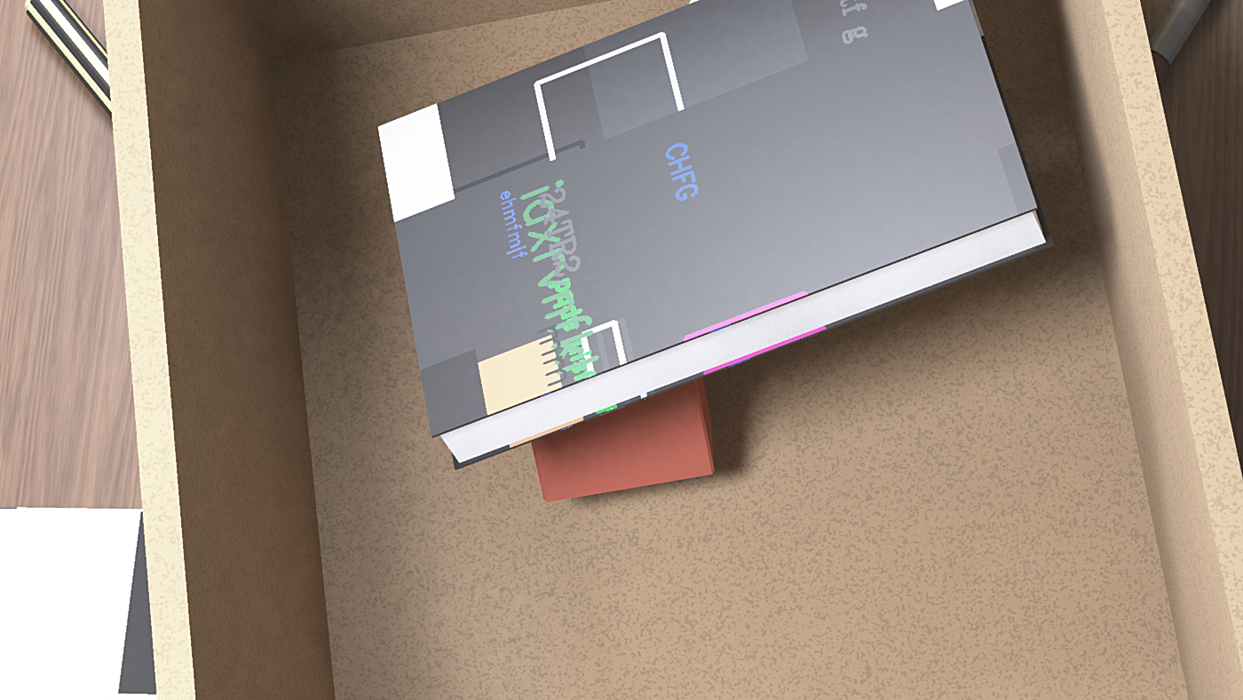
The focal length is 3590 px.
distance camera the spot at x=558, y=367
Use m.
1.11 meters
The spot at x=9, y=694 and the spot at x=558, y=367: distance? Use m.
0.24 meters
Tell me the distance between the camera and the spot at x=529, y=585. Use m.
1.21 meters
